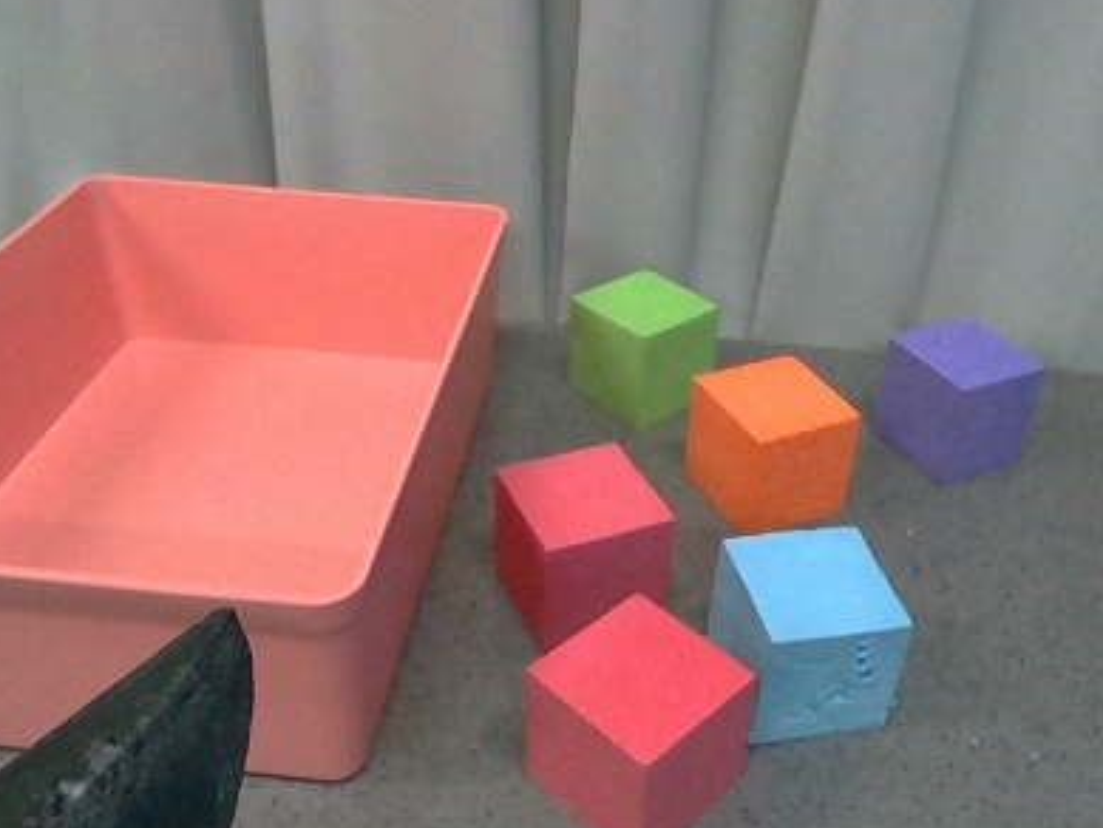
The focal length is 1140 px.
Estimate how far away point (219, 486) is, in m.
0.57
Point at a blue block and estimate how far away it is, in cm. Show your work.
Location: (812, 616)
Opposite edges: (798, 531), (827, 733)
Size in the image = √((827 − 798)² + (733 − 531)²) = 204 px
Actual size ≈ 8.1 cm
Distance from the camera = focal length × actual size ÷ size in the image = 1140 × 8.1 ÷ 204 = 45.3 cm
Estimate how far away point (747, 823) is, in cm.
42.0
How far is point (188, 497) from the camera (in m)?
0.56
